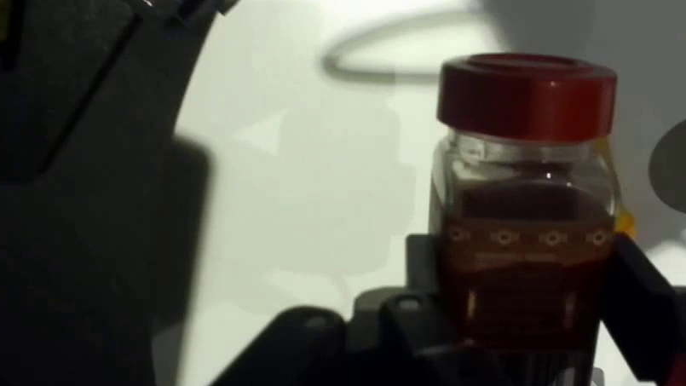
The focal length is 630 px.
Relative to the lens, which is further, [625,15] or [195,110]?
[195,110]

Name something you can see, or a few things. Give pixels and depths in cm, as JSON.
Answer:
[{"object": "red lid", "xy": [527, 99], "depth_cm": 13.7}]

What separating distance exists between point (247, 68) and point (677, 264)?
0.242 meters

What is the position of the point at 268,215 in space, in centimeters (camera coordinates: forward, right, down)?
(35.6, -4.1, 1.2)

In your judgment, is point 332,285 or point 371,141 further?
point 332,285

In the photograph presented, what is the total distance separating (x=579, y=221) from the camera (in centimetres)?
14.3

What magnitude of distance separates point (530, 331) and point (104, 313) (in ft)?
1.111

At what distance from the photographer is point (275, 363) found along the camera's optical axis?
0.107 meters

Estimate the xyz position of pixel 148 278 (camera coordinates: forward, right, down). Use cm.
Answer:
(39.6, -11.7, 5.2)

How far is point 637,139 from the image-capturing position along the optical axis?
0.945 feet

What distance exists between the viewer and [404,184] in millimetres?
328

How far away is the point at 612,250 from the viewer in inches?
5.82

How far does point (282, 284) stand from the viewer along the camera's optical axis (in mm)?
374

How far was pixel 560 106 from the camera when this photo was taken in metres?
0.136

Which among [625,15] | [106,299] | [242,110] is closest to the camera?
[625,15]

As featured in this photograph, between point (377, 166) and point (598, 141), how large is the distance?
18.4cm

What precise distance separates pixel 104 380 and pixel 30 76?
0.216 metres

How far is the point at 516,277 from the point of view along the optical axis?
0.146m
